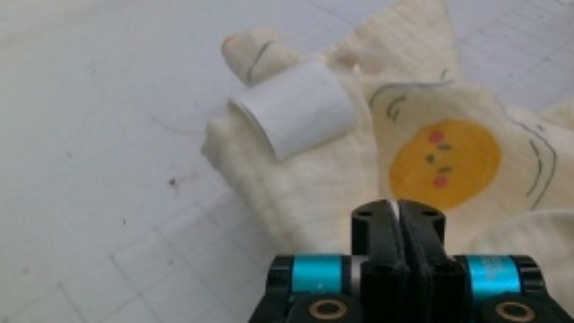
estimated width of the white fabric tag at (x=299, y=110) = 3.6cm
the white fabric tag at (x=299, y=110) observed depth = 16.5cm
